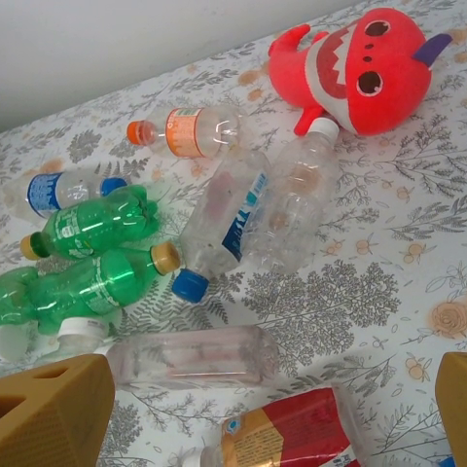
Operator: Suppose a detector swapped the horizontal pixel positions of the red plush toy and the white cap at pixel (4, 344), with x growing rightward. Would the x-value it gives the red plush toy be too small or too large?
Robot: too small
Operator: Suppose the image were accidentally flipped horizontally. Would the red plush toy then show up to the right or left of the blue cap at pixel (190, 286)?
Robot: left
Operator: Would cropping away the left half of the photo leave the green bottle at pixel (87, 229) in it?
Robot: no
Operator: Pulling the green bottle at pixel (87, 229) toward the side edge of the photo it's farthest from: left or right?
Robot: right
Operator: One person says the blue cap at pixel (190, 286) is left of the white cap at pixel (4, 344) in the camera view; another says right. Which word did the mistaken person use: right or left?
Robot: left
